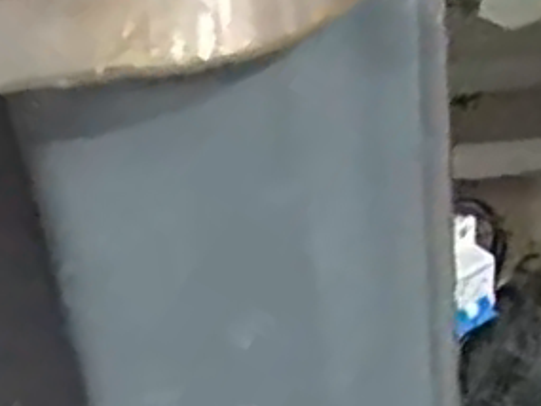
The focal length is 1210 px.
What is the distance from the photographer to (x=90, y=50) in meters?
0.174

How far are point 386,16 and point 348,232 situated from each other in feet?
0.133

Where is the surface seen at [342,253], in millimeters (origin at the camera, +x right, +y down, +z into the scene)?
(13, 9, 223)

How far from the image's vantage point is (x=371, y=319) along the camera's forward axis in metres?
0.240

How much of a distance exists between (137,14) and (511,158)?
3.330 ft

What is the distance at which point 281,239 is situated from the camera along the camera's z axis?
213 mm

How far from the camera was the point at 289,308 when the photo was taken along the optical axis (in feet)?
0.741

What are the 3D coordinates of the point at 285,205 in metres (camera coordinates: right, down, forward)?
(0.003, 0.000, 0.208)

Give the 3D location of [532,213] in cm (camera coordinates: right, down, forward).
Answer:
(24.7, 1.0, 113.1)

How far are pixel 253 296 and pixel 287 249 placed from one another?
0.47 inches

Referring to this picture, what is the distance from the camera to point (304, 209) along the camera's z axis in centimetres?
21.0

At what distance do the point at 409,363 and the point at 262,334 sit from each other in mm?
45

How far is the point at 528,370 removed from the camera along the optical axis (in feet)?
2.112

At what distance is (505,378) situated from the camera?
634 millimetres

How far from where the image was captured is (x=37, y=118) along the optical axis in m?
0.197

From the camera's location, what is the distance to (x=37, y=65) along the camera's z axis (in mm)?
175
